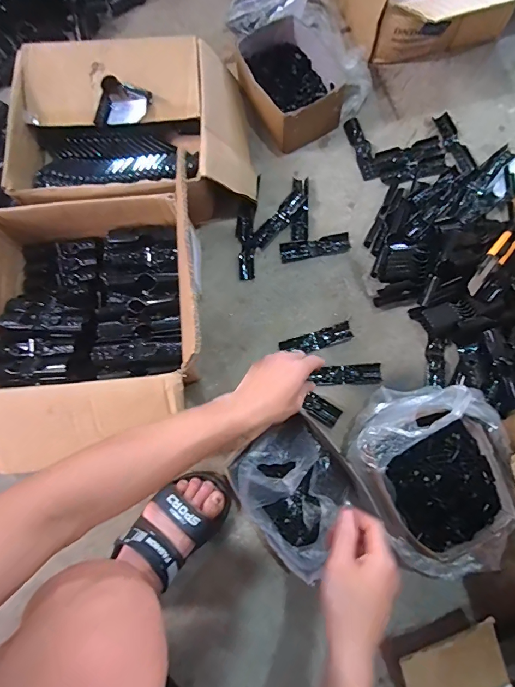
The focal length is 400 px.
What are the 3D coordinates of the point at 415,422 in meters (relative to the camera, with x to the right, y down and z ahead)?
(0.222, 0.111, 0.561)

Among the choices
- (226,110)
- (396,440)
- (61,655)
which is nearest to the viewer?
(61,655)

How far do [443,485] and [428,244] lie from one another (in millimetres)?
395

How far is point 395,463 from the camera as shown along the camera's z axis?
23.90 inches

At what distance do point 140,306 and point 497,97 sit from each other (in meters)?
0.806

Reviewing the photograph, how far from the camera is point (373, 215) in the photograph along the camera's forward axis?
739 mm

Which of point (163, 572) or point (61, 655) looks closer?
point (61, 655)

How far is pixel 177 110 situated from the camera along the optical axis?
2.309 ft

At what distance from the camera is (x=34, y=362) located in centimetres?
62.0

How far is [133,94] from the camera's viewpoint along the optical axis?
2.324ft

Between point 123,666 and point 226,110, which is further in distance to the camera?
point 226,110

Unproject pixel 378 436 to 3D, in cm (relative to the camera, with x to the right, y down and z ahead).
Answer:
(17.4, 13.3, 57.4)

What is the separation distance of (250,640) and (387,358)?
0.500 m

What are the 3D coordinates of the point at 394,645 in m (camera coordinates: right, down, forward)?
(0.212, 0.467, 0.624)

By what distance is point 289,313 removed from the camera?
72.1 cm

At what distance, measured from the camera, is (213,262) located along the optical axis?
0.737 m

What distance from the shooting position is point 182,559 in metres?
0.593

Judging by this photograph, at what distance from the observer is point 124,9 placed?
0.871m

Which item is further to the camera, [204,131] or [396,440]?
[204,131]

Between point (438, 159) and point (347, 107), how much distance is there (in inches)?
8.06

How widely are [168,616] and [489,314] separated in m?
0.708

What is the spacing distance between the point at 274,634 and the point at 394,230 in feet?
2.274

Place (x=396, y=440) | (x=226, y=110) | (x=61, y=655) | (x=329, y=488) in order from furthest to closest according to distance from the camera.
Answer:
1. (x=226, y=110)
2. (x=329, y=488)
3. (x=396, y=440)
4. (x=61, y=655)
